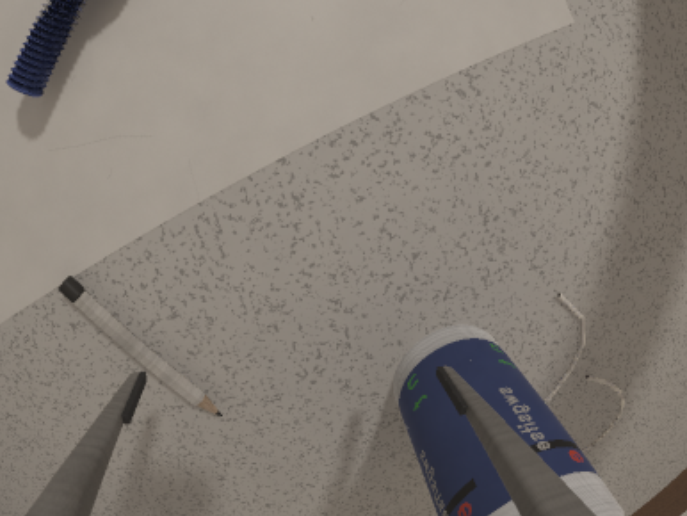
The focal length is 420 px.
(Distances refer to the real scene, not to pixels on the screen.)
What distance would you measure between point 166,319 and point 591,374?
29.4 cm

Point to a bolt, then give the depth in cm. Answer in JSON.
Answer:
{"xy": [50, 31], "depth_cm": 12.6}

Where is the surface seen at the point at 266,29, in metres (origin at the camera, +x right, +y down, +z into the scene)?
(-0.031, -0.100, 0.164)

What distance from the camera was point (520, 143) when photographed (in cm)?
20.1

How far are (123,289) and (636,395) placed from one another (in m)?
0.40

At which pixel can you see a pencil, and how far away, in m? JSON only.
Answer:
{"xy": [134, 344], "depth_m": 0.198}

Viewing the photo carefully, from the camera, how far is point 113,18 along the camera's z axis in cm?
14.8

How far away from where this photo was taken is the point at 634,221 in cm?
23.2

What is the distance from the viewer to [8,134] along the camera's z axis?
6.12 inches

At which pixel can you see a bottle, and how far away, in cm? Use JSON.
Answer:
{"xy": [479, 495], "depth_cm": 13.8}

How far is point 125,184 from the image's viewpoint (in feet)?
0.58

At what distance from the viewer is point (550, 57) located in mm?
187

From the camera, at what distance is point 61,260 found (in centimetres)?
18.4

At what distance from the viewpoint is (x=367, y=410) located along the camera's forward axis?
247 millimetres

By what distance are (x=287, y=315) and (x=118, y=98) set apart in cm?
13.6

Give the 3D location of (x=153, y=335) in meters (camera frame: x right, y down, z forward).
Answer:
(-0.101, 0.042, 0.207)
